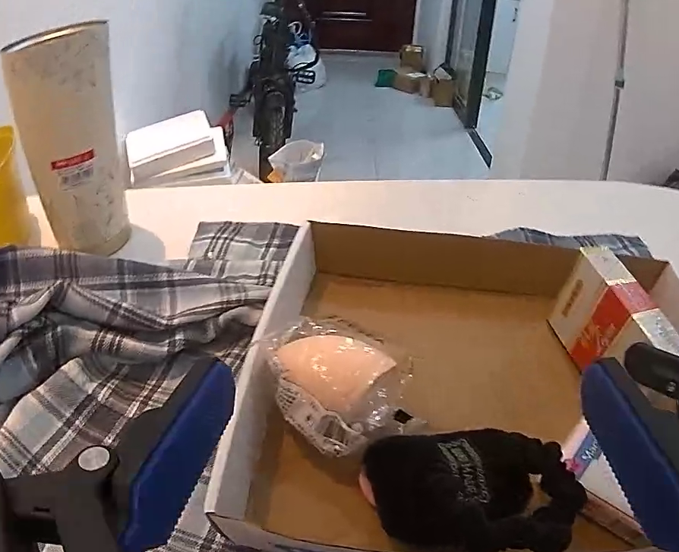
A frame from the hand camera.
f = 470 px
Query: depth of the spot at [570, 152]
Give it in meters.
Result: 1.41 m
Query: Which is closest to the camera between the spot at [93, 156] and the spot at [449, 7]?
Result: The spot at [93, 156]
Query: Do you think the spot at [477, 110] or the spot at [205, 313] is closer to the camera?
Result: The spot at [205, 313]
Query: Which is nearer to the camera, would you say: the spot at [241, 322] or the spot at [500, 139]?
Result: The spot at [241, 322]
Query: How far is the spot at [93, 156] to the spot at [500, 139] in meters?
Result: 1.66 m
Query: Compute the norm of the vector from the spot at [205, 313] to the spot at [477, 110]. Give it in meters.
Result: 2.48 m
Query: Find the distance between the spot at [570, 152] and the spot at [241, 322]. Give it in meters.
Result: 1.48 m
